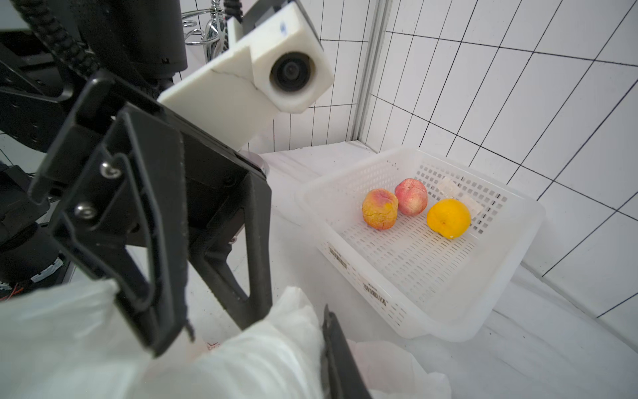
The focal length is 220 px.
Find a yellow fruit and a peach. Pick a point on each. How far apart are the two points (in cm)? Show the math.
Yellow fruit: at (448, 218), depth: about 42.4 cm
Peach: at (379, 205), depth: about 42.4 cm
Gap in the image plane: about 13.3 cm
Depth gap = 42.4 - 42.4 = 0.0 cm
Distance = sqrt(gap in the image plane^2 + depth gap^2) = sqrt(13.3^2 + 0.0^2) = 13.3 cm
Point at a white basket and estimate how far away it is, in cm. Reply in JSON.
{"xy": [433, 281], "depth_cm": 37.5}
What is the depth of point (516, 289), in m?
0.386
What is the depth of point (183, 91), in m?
0.115
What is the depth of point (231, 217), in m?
0.138
